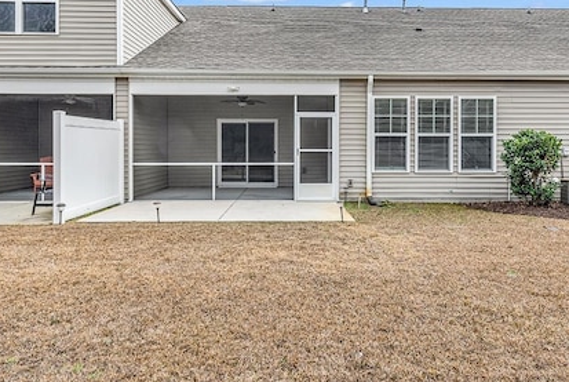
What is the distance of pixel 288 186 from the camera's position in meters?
15.0

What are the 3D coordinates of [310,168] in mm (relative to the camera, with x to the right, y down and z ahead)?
(612, -522, 11275)

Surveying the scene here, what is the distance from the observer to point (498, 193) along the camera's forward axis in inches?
433

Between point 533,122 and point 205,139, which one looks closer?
point 533,122

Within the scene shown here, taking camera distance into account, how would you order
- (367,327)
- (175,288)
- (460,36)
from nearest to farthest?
(367,327) < (175,288) < (460,36)

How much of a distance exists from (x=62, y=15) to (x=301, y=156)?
6.13 metres

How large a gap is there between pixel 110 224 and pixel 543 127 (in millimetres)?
9319

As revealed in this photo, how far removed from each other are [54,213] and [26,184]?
7.17 meters

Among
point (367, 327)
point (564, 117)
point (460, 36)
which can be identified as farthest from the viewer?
point (460, 36)

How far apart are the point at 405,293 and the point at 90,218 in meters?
6.33

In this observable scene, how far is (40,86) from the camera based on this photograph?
10.7 meters

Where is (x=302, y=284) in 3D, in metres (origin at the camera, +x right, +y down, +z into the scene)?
(0.18, 0.92, 4.91)

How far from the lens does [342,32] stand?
44.5 feet

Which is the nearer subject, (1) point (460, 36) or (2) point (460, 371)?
(2) point (460, 371)

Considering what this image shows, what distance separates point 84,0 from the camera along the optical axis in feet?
34.7

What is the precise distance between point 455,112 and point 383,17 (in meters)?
5.83

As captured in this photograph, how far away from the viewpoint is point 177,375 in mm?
3091

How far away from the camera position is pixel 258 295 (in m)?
4.58

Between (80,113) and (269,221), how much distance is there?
31.3 feet

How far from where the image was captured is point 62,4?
10533 millimetres

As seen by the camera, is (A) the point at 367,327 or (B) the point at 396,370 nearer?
(B) the point at 396,370

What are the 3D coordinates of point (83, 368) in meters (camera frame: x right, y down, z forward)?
(-1.26, 1.11, 3.20)

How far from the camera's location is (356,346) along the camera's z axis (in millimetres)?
3487
